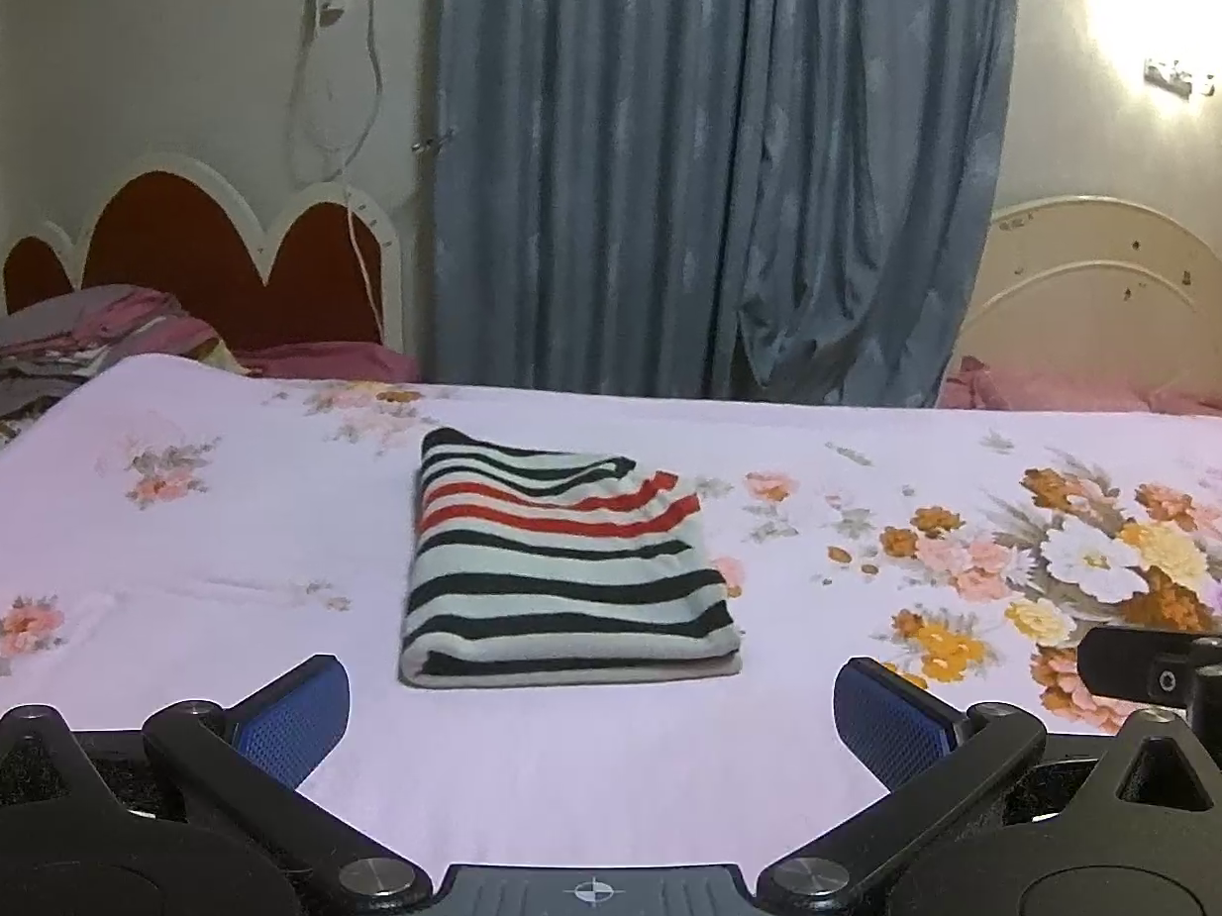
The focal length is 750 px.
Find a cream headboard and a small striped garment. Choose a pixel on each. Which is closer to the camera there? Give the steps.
Cream headboard: pixel (1120, 296), depth ≈ 173.2 cm
Small striped garment: pixel (565, 568), depth ≈ 48.0 cm
Comparison: 48.0 < 173.2
Answer: small striped garment
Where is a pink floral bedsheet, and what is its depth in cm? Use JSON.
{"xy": [150, 593], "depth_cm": 47.5}
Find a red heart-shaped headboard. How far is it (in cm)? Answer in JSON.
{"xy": [199, 247], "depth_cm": 170.1}
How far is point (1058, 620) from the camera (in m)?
0.504
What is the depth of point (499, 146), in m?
1.632
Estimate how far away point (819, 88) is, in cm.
154.5
